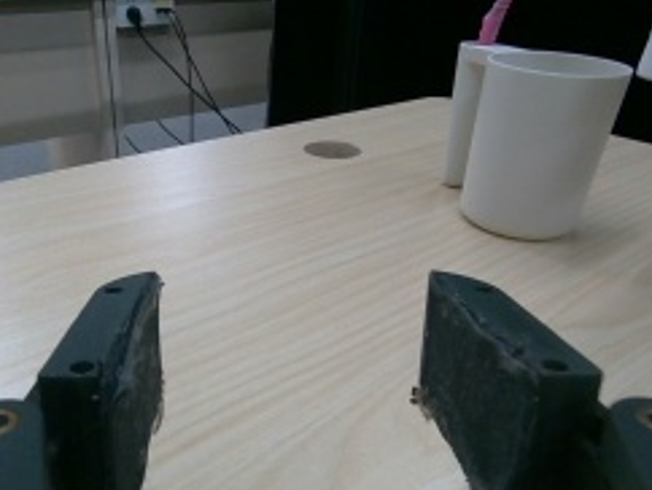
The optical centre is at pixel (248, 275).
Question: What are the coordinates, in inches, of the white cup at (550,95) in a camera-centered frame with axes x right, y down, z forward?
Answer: (6.2, -3.7, 12.0)

